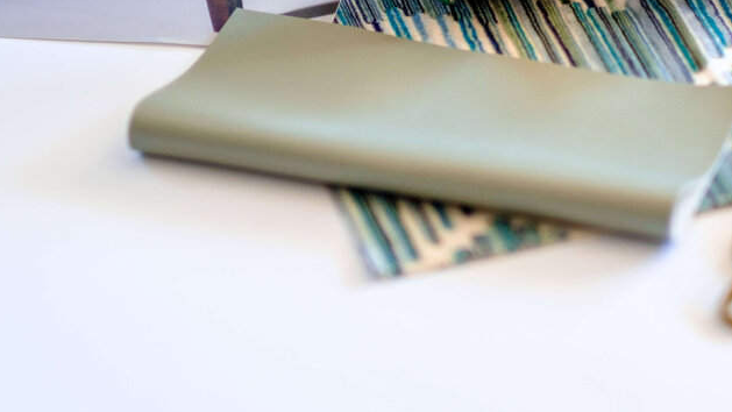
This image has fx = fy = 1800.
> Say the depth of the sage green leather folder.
70.2 centimeters
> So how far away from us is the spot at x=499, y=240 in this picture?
67.6 centimeters
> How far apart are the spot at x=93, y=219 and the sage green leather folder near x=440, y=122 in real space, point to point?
14.1 centimeters
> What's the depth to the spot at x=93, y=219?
70.2 centimeters
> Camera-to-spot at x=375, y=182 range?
69.1 centimeters
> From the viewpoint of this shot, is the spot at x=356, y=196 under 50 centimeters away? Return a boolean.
false
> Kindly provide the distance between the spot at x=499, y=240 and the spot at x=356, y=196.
6.1 centimeters
